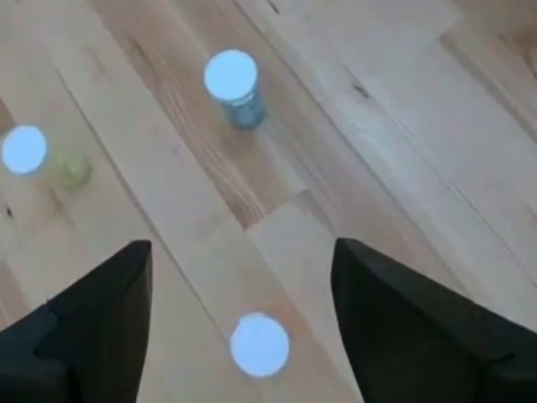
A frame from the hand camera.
lateral move to align with the yellow-green bottle @ (35, 157) (mm):
96 left
the yellow-green bottle @ (35, 157) distance along gripper axis (mm):
159
viewer distance to the blue bottle @ (232, 71) (mm):
253
